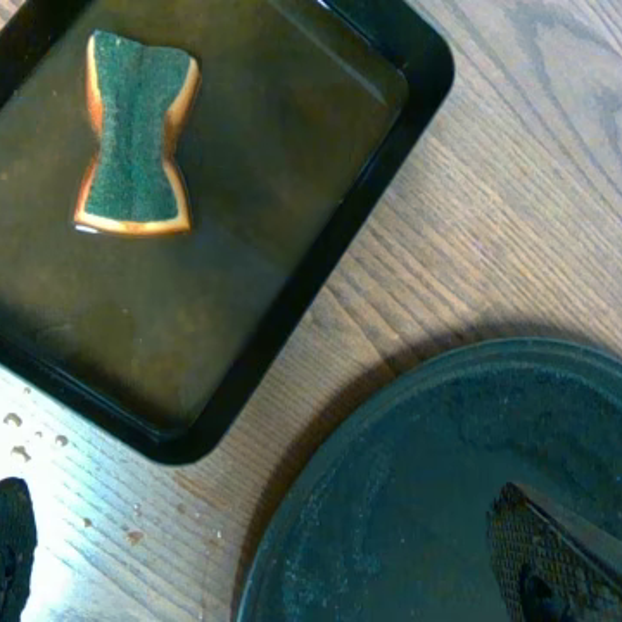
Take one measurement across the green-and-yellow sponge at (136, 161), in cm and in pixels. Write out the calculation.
True size ≈ 9.1 cm
Opposite edges: (130, 234), (146, 47)
Size in pixels = √((146 − 130)² + (234 − 47)²) = 188 px
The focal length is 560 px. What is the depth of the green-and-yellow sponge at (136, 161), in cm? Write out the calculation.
Depth = focal length × true size ÷ size in pixels = 560 × 9.1 ÷ 188 = 27.1 cm
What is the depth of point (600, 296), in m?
0.381
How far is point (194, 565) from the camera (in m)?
0.303
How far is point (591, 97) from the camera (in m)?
0.380
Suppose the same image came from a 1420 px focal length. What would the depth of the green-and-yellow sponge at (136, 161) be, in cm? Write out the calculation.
Depth = focal length × true size ÷ size in pixels = 1420 × 9.1 ÷ 188 = 68.7 cm
